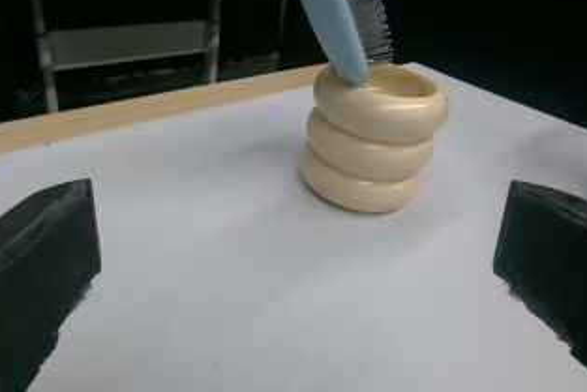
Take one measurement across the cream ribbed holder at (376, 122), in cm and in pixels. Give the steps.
True span ≈ 9.5 cm
Opposite edges: (309, 126), (432, 147)
Apparent span = √((432 - 309)² + (147 - 126)²) = 125 px
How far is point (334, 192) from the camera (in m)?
0.320
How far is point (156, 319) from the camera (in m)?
0.225
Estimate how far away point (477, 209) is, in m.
0.356
